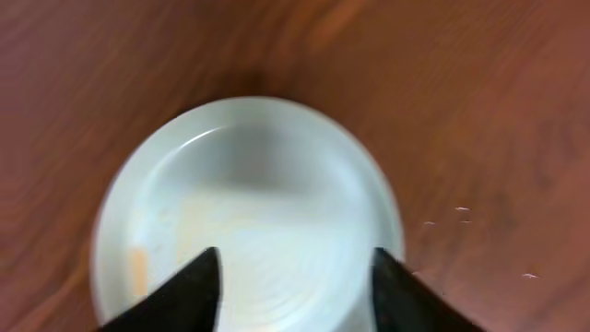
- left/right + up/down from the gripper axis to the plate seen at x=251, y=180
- left by 2.9 centimeters, down by 2.4 centimeters
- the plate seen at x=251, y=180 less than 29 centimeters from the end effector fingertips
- yes
